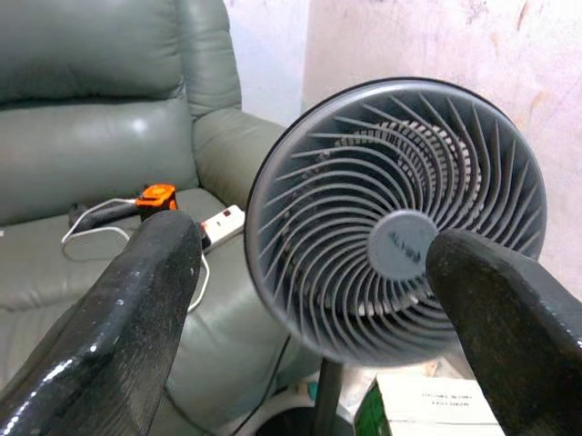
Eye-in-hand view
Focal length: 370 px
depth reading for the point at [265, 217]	30 centimeters
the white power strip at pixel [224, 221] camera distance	73 centimeters
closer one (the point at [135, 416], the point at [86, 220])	the point at [135, 416]
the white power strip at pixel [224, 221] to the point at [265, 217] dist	44 centimeters
